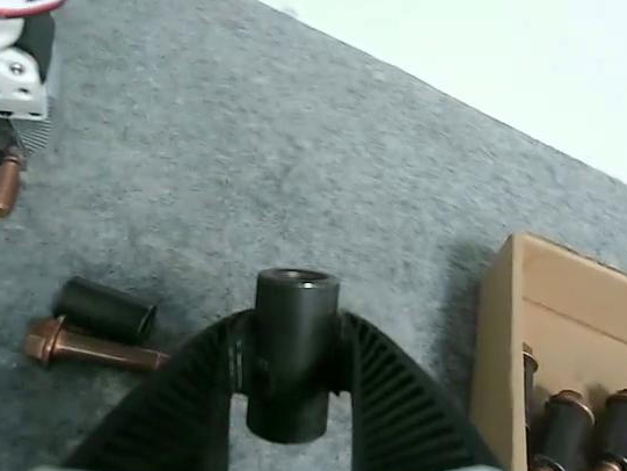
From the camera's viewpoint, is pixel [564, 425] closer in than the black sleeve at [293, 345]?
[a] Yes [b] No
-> b
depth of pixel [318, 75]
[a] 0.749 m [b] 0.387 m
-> b
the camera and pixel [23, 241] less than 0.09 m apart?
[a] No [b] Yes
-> a
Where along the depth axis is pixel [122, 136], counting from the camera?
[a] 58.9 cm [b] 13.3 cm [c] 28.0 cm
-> c
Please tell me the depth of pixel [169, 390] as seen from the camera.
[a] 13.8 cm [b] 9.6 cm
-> b
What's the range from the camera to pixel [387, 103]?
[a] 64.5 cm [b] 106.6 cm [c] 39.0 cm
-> c
